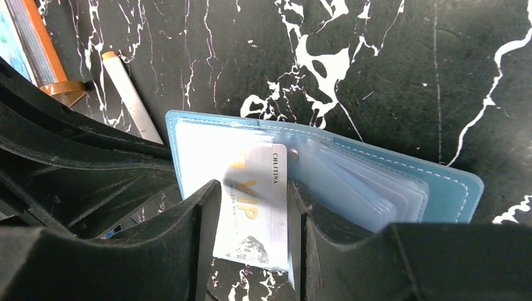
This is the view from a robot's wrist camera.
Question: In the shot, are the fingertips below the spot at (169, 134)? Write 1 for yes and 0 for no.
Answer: 1.

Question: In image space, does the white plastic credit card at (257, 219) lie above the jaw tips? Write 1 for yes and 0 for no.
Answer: 0.

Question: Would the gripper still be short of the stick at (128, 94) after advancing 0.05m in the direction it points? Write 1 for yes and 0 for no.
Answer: 1

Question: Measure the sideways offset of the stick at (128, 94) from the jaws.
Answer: 0.106m left.

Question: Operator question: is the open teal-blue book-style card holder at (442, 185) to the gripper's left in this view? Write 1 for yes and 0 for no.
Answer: 0

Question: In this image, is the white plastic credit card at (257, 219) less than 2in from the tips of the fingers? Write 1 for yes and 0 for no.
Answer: 1

